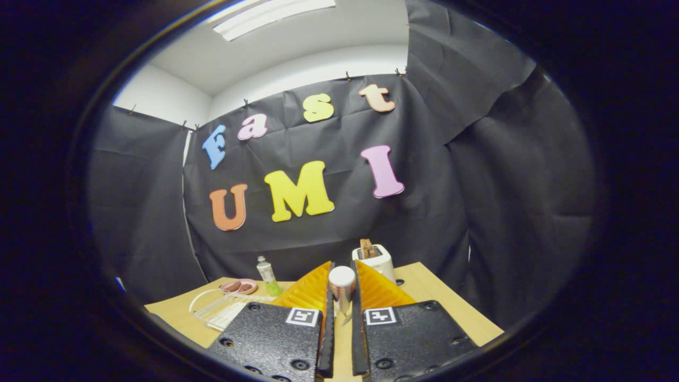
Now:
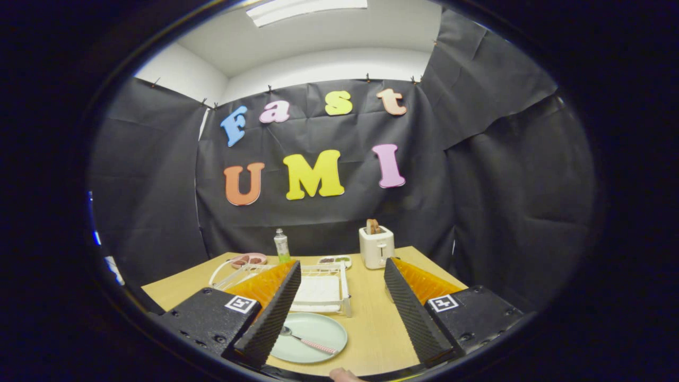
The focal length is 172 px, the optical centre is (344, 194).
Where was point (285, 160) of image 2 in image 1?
[266, 178]
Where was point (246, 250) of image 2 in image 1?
[241, 276]
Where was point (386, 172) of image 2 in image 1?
[381, 178]
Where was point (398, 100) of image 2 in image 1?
[384, 95]
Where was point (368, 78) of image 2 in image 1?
[348, 77]
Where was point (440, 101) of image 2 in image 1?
[430, 89]
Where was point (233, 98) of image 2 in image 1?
[214, 118]
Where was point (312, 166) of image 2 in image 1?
[295, 182]
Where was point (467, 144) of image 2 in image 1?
[470, 132]
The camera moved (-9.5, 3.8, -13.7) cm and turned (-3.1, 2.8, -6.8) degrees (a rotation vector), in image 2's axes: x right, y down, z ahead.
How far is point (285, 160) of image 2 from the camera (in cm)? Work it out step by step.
Same point in image 1: (266, 178)
Lens distortion: too large to triangulate
Depth ~ 100.6 cm
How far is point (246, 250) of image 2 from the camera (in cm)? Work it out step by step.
Same point in image 1: (241, 276)
Lens distortion: too large to triangulate
Depth ~ 93.1 cm
